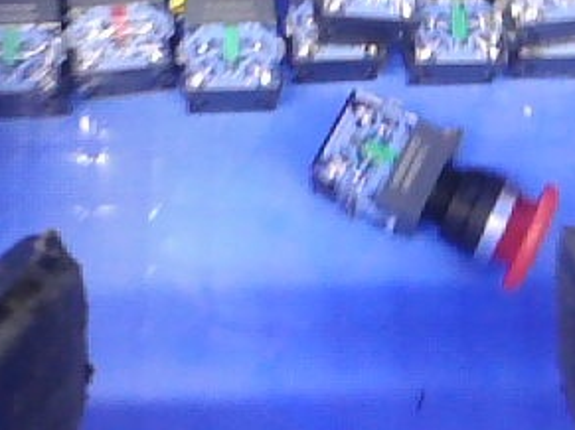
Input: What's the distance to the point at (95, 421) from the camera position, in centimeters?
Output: About 33.0 cm.
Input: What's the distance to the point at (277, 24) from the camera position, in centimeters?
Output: About 33.6 cm.
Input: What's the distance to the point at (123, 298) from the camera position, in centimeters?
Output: About 33.7 cm.
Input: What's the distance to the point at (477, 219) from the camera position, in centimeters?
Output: About 31.3 cm.
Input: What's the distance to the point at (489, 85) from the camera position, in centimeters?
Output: About 35.1 cm.
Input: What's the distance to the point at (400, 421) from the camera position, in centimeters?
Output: About 33.1 cm.
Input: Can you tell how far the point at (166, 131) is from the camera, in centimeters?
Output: About 34.4 cm.
